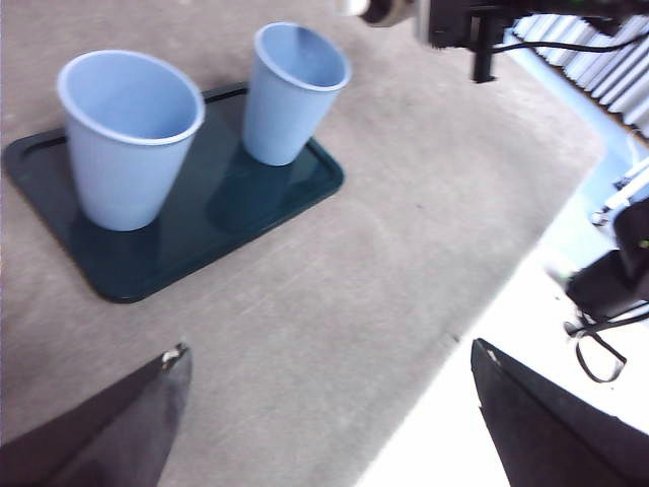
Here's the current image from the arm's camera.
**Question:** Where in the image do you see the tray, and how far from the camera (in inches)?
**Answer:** x=203, y=218, 15 inches

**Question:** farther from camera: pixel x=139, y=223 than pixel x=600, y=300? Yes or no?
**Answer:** No

